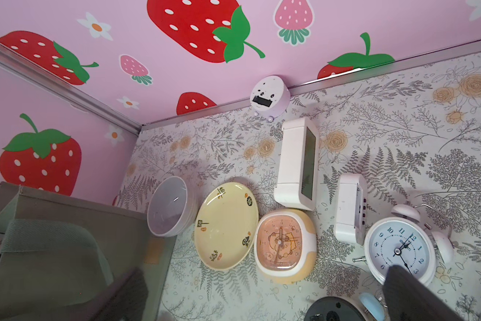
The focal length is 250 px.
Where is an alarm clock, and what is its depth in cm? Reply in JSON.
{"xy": [285, 244], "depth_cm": 38.8}
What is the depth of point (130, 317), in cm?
8.5
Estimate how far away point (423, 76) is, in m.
0.413
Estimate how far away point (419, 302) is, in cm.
7.5
